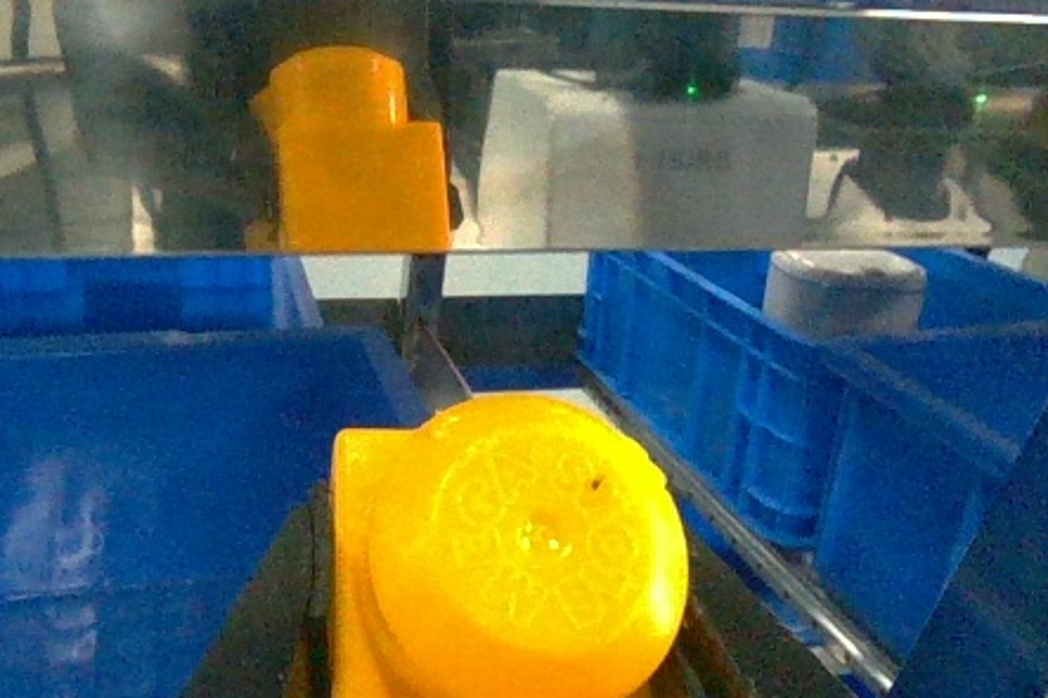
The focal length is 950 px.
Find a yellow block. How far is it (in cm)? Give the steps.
Position in the image: (512, 550)
Opposite edges: (334, 634), (672, 637)
Size in the image = √((672 - 334)² + (637 - 634)²) = 338 px
Real size ≈ 2.6 cm
Distance = focal length · real size / size in the image = 950 · 2.6 / 338 = 7.3 cm
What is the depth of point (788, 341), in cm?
66.9
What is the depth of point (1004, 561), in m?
0.25
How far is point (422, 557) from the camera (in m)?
0.07
